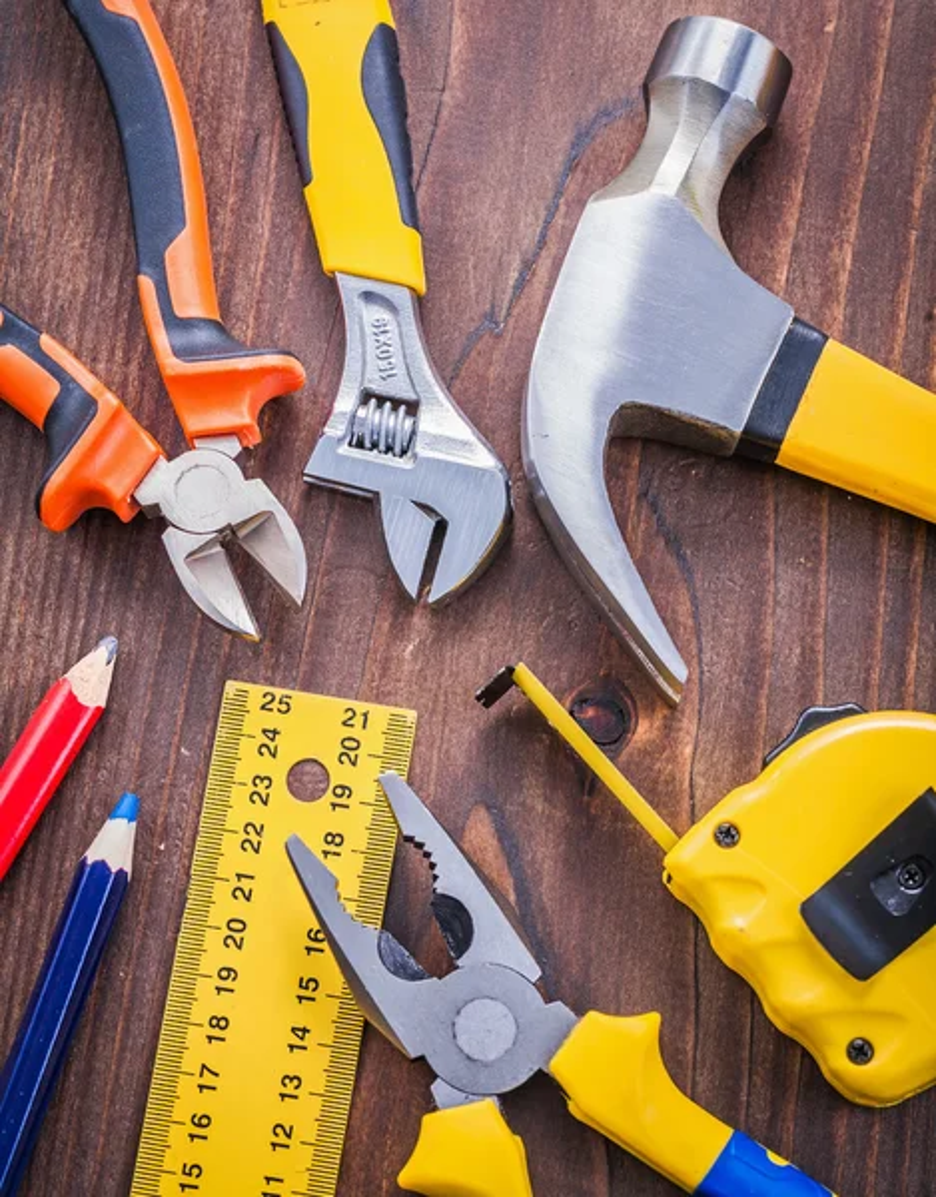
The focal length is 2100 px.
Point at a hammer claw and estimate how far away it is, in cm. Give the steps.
Position in the image: (595, 541)
Edge pixels: (531, 378), (675, 701)
Size in pixels = sqrt((675 - 531)^2 + (701 - 378)^2) = 354 px
Actual size ≈ 7.2 cm
Distance from the camera = focal length * actual size / size in pixels = 2100 * 7.2 / 354 = 42.7 cm
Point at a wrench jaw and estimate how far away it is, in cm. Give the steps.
Position in the image: (412, 447)
Edge pixels: (348, 276), (460, 591)
Size in pixels = sqrt((460 - 348)^2 + (591 - 276)^2) = 334 px
Actual size ≈ 6.9 cm
Distance from the camera = focal length * actual size / size in pixels = 2100 * 6.9 / 334 = 43.4 cm
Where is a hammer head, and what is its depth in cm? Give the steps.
Position in the image: (655, 316)
Edge pixels: (601, 609), (721, 22)
Size in pixels = sqrt((721 - 601)^2 + (609 - 22)^2) = 599 px
Actual size ≈ 12.2 cm
Distance from the camera = focal length * actual size / size in pixels = 2100 * 12.2 / 599 = 42.8 cm
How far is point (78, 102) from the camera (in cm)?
46.5
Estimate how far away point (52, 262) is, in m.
0.460
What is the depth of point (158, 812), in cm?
44.5
